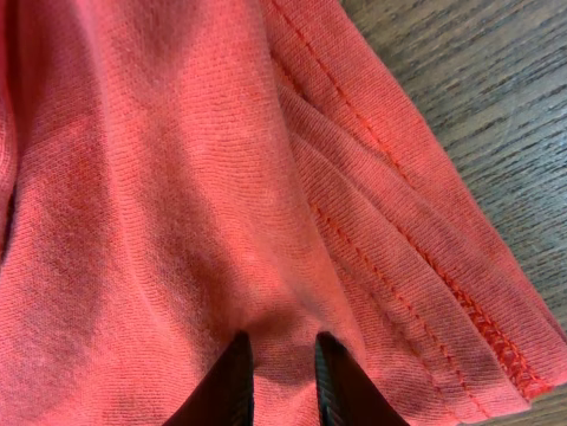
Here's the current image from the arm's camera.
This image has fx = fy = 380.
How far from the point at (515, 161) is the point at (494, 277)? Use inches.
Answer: 1.0in
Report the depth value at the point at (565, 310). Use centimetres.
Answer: 8.6cm
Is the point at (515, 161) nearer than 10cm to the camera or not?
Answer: Yes
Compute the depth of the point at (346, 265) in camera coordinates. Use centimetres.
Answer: 8.2cm
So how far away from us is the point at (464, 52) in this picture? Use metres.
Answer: 0.068m
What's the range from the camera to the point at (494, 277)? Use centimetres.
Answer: 7.9cm
